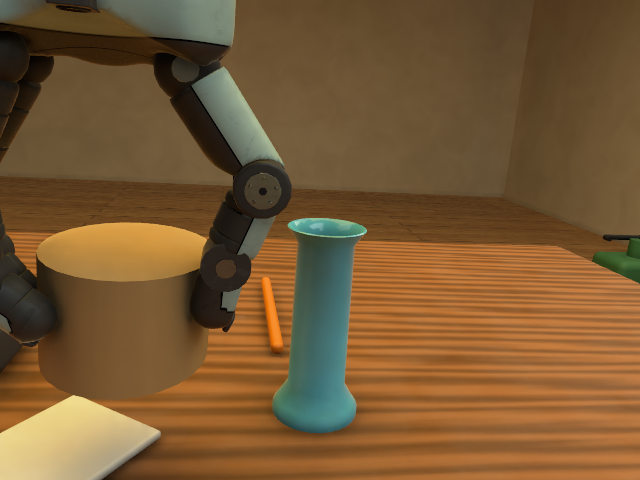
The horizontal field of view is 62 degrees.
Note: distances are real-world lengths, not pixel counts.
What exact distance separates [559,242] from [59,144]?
517.6 centimetres

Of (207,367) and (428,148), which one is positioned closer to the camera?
(207,367)

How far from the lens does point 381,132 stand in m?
6.33

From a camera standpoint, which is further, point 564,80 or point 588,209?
point 564,80

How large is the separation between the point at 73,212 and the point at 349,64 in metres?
3.42

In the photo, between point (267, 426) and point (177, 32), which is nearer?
point (177, 32)

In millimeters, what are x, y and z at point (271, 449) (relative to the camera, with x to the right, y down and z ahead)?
(-30, 131, 331)

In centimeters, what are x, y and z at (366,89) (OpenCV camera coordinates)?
(54.2, -175.4, 617.1)

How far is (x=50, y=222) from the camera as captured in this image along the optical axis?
400.4cm

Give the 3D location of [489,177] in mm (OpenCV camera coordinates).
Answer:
(2142, -790, 6693)

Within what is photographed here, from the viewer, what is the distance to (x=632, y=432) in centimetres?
37.7

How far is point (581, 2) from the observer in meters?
5.27

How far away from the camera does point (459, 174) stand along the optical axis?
6.62 meters

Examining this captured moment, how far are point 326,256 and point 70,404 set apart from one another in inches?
7.80

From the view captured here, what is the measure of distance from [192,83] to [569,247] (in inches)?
182.96

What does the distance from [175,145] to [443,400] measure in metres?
5.98

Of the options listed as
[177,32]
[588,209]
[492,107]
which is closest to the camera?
[177,32]

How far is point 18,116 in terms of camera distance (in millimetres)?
238

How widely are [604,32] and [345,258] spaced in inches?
222.23

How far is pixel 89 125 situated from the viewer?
5803 millimetres

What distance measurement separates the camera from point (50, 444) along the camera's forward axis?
1.024 ft

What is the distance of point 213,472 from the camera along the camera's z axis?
307 millimetres

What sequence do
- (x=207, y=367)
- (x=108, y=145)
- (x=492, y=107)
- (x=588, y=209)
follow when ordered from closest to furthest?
(x=207, y=367), (x=588, y=209), (x=108, y=145), (x=492, y=107)
